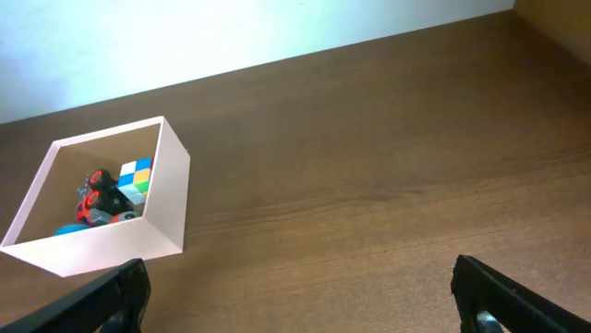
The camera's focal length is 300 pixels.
Query: My fingers vs the box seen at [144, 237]: how far apart, left to right (millimetres)?
Result: left 192mm
Query: Distance from the jaw tips to the box along the approach axis (millimetres)?
Result: 236mm
